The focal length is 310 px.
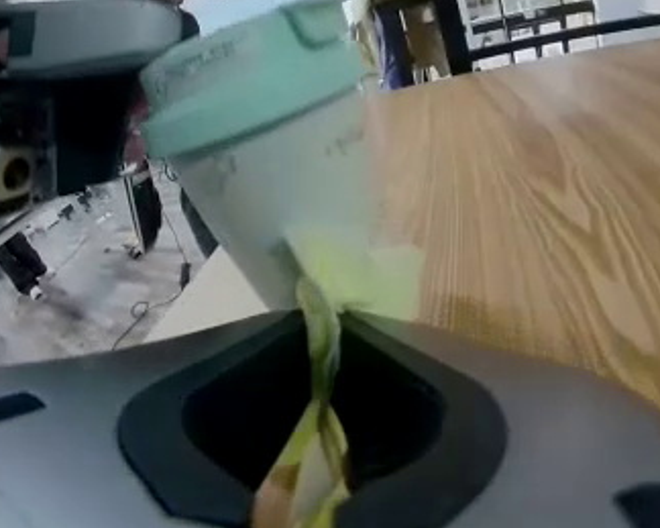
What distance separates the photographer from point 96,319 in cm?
169.2

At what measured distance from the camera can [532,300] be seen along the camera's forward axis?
7.31 inches

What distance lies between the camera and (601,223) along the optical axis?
0.20 meters

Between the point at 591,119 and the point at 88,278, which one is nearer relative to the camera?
the point at 591,119

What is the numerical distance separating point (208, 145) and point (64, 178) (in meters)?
0.12

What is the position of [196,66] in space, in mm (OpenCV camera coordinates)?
(-36, -50, 66)

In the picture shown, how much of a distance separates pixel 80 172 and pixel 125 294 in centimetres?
204.3

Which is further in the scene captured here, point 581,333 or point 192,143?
point 581,333

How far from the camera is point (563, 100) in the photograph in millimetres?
345

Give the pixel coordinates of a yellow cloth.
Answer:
(308, 465)

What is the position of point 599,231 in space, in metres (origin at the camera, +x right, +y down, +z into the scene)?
(0.203, -0.010, 0.194)

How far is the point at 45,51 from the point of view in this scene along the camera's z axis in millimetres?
73

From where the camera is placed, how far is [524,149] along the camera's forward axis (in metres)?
0.30

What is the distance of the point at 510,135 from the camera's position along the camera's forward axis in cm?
33.1

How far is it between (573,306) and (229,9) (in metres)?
5.92

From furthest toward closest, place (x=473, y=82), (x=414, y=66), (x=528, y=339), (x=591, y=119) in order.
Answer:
(x=414, y=66)
(x=473, y=82)
(x=591, y=119)
(x=528, y=339)

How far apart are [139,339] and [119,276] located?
779 mm

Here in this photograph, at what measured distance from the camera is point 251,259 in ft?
0.37
